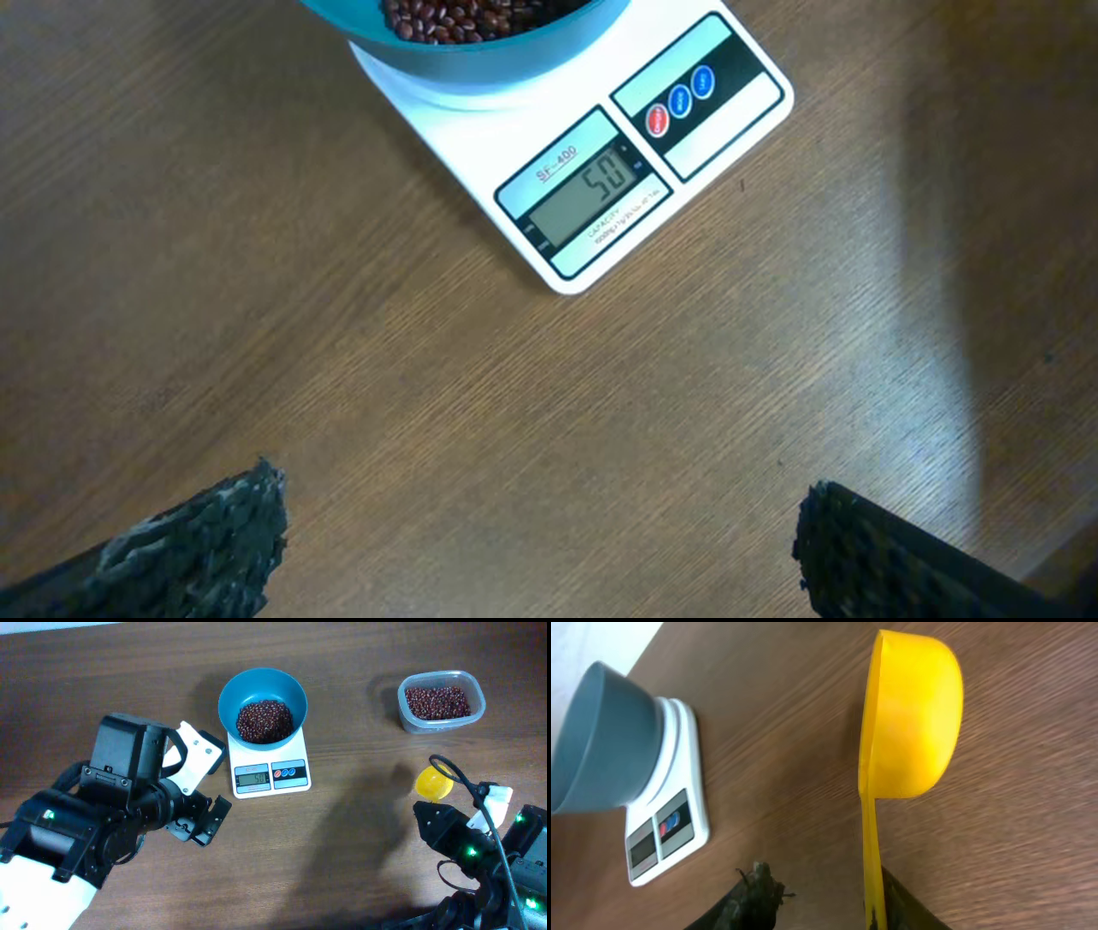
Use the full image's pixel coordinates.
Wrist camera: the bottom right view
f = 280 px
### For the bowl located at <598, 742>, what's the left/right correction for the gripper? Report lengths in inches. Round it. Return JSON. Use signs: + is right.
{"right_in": -8}

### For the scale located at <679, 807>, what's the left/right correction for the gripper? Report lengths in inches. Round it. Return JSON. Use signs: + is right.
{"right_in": -6}

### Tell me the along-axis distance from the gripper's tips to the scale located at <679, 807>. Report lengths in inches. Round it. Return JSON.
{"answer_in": 7}

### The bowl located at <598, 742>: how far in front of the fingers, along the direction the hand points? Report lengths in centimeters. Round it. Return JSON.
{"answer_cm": 16}

